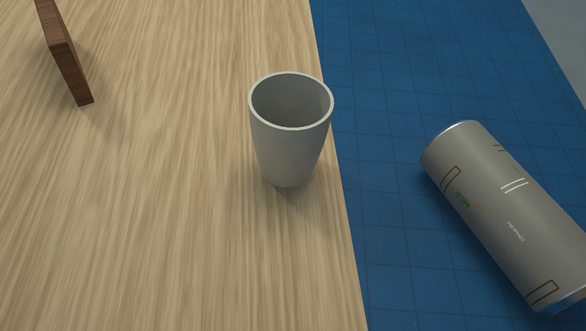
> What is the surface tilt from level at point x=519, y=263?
75°
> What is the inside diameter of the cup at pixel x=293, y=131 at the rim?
53 mm
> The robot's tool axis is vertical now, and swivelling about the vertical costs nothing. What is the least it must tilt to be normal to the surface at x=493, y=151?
3°
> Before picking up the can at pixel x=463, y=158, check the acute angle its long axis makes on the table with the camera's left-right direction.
67°
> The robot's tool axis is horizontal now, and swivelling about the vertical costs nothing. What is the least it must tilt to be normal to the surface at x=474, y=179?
42°
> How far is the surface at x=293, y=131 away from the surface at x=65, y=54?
200 mm
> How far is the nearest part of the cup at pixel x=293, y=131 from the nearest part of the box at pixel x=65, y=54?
154 mm
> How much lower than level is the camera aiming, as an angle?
52°
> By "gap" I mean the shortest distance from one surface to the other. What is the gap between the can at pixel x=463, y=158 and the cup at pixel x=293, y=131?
76 mm
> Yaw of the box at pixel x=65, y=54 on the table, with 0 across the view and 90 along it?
61°
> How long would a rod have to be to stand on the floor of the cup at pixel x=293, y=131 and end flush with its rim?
68 mm
